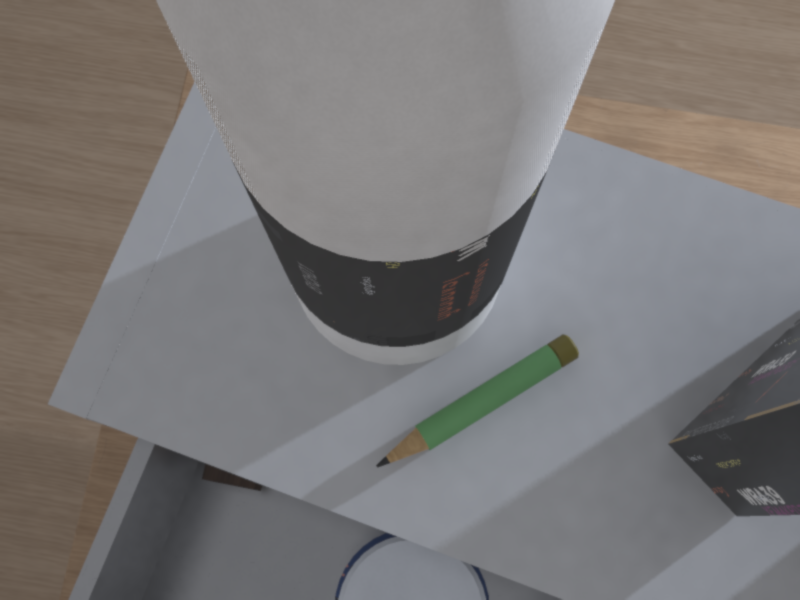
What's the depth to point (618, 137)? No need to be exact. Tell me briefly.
About 1.02m from the camera.
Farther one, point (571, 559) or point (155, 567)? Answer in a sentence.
Point (155, 567) is the more distant one.
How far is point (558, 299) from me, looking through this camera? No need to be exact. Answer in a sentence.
That's 0.39m.
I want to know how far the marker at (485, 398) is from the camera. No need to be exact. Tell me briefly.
Estimated at 0.37m.
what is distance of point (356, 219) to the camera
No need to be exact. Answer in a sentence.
It's 0.20m away.
